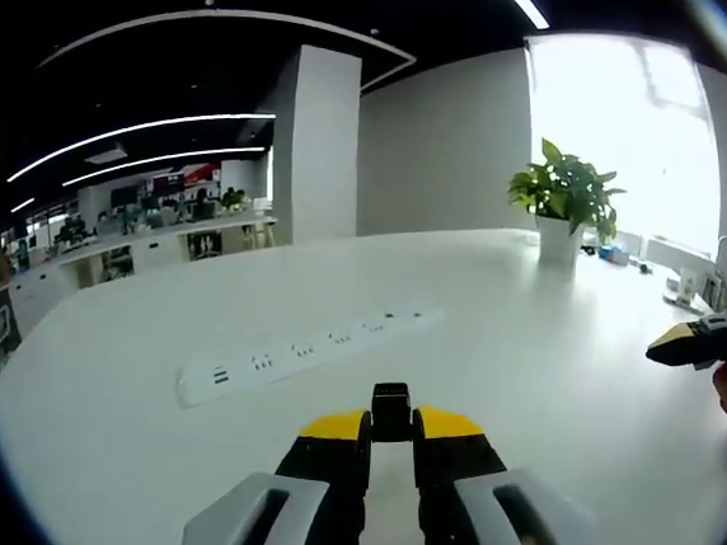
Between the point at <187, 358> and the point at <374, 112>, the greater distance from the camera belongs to the point at <374, 112>.
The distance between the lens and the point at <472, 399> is 180 mm.
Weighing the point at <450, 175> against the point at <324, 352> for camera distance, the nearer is the point at <324, 352>.
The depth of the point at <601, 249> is 810 mm.
